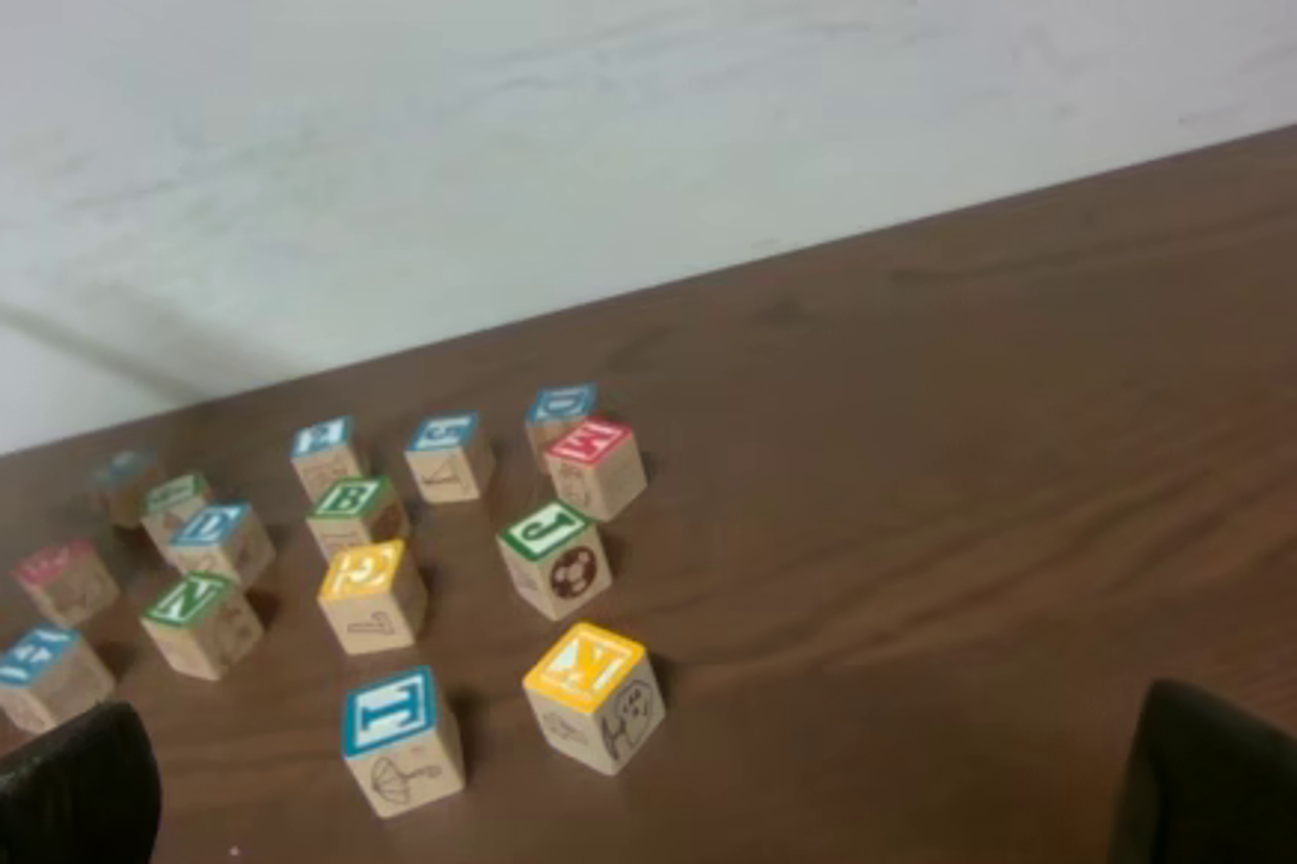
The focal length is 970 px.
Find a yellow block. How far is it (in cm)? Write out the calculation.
Position in the image: (589, 663)
Edges: (555, 698), (618, 636)
Apparent size = sqrt((618 - 555)**2 + (698 - 636)**2) = 88 px
True size ~ 2.8 cm
Distance from the camera = focal length * true size / apparent size = 970 * 2.8 / 88 = 30.9 cm
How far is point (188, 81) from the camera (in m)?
0.543
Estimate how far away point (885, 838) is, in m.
0.262
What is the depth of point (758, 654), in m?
0.331
